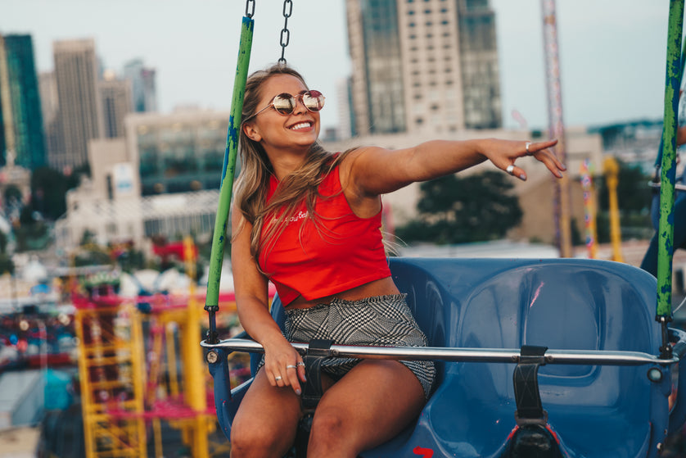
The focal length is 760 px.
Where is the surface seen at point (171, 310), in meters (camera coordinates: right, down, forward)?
(-3.66, 1.75, 16.19)

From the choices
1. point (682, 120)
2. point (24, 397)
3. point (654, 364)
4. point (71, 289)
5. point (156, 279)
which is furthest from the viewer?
point (71, 289)

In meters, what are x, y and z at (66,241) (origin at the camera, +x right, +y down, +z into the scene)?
(-23.95, 1.07, 65.38)

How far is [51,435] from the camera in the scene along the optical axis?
21.1 meters

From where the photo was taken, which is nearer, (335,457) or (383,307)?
(335,457)

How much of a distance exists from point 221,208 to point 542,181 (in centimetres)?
6119

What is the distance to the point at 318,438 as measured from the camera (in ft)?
7.10

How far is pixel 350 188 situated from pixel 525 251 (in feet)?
105

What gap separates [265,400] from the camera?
236 cm

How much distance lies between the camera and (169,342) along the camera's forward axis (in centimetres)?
1887

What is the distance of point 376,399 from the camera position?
2286mm

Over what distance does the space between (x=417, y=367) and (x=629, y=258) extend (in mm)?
39195

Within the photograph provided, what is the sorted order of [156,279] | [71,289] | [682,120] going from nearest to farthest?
[682,120], [156,279], [71,289]

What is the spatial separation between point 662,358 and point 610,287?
0.64m

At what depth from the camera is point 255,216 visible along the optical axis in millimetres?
2712

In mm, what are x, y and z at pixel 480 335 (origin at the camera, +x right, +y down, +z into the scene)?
(518, 400, 2889)

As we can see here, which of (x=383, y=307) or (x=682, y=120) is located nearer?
(x=383, y=307)

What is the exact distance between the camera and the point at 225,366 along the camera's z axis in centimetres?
258

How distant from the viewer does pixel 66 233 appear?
216 feet

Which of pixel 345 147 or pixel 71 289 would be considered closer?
pixel 345 147

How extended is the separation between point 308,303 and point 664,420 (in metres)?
1.16

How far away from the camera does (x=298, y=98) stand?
267cm

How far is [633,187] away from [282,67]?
178ft
